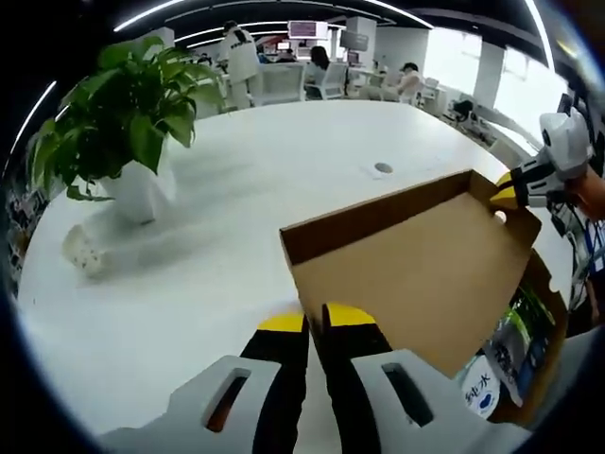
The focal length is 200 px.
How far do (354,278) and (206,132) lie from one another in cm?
64.3

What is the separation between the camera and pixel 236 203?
0.317 meters

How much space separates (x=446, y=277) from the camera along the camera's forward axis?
0.153 m

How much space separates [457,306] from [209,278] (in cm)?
27.5

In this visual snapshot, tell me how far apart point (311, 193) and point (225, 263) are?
0.179m

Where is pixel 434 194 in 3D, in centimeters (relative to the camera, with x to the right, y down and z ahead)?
(14.3, -3.0, 20.1)

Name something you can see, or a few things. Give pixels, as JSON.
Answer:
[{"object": "white-and-blue pouch", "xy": [479, 388]}]

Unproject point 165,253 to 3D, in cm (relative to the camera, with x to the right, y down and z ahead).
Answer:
(-21.9, 5.1, 24.2)

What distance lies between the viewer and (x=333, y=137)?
0.498m

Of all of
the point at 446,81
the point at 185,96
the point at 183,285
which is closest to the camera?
the point at 183,285

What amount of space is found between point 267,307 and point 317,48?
2.957 metres

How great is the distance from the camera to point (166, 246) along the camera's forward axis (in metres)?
0.251

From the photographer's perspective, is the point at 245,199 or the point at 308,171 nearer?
the point at 245,199

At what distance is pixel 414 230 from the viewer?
0.624 feet

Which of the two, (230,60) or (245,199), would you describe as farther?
(230,60)

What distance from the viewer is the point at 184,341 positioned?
0.163m

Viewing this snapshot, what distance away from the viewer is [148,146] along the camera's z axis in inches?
5.88

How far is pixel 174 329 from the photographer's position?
17.0cm
